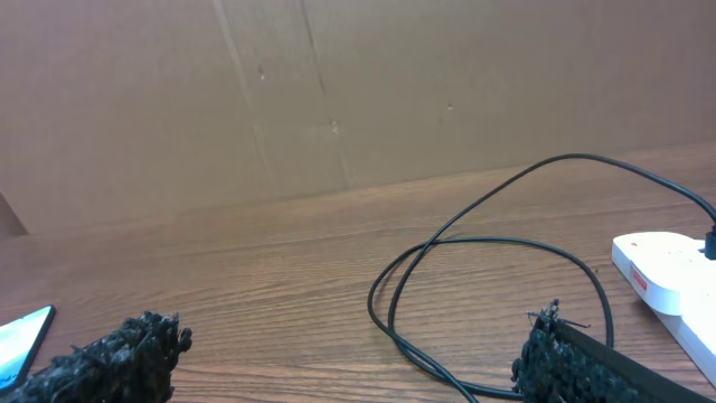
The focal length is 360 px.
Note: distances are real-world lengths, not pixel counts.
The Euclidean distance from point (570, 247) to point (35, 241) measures 1.06 m.
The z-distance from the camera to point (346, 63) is 0.57 m.
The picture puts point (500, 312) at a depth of 0.33 m.
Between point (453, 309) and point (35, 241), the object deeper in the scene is point (35, 241).
